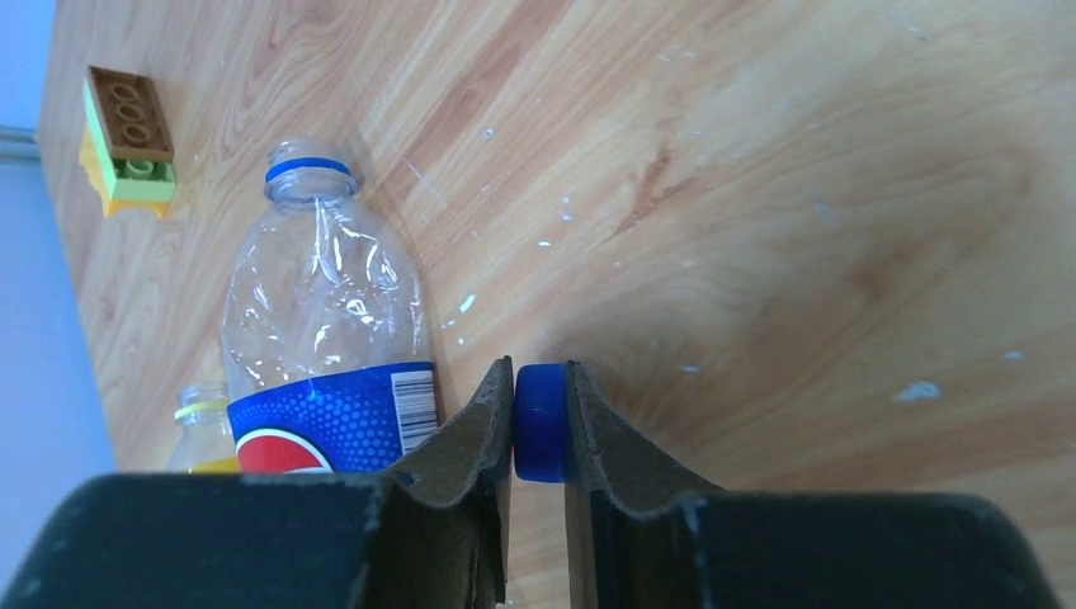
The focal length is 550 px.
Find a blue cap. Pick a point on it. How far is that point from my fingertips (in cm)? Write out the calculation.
Where the fingertips would meet: pixel (542, 374), depth ≈ 14.9 cm
Blue cap: pixel (543, 425), depth ≈ 12.8 cm
Forward = object depth − fingertip depth = 12.8 − 14.9 = -2.1 cm
Right of the fingertips ≈ 0.0 cm
Down from the fingertips ≈ 1.0 cm
Straight-line distance = √(forward² + right² + down²) = √((-2.1)² + 0.0² + 1.0²) = 2.3 cm
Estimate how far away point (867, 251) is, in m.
0.11
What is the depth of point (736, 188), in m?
0.12
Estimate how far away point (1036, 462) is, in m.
0.09
